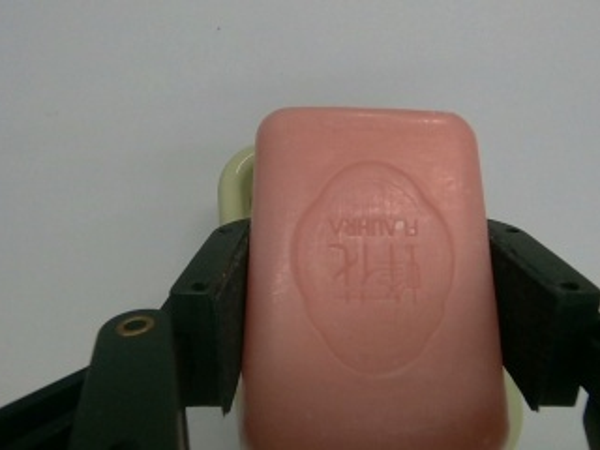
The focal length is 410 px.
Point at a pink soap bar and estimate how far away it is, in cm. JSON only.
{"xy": [374, 368], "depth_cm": 7.5}
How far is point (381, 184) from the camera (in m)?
0.084
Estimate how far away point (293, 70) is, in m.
0.217
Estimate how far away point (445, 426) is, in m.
0.073
